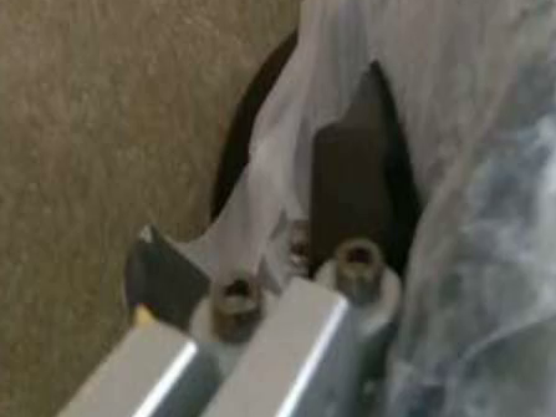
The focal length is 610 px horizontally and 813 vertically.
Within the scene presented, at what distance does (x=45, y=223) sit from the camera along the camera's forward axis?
0.290 meters

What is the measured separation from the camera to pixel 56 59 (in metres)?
0.281

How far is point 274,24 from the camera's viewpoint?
12.59 inches

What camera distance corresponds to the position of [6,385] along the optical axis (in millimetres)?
293

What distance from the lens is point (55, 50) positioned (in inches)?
11.02

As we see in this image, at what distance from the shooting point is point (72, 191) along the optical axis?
292 millimetres

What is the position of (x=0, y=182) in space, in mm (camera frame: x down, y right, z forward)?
(-10, -121, 280)

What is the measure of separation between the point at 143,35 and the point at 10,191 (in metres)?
0.078

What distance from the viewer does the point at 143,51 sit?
29.5 centimetres

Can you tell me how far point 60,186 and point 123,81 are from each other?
46 mm

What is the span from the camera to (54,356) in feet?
0.983

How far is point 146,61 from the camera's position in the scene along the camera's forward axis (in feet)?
0.972

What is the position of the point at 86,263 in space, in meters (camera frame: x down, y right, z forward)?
(0.018, -0.089, 0.299)

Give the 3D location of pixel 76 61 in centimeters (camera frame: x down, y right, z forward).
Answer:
(-5.1, -9.2, 28.4)
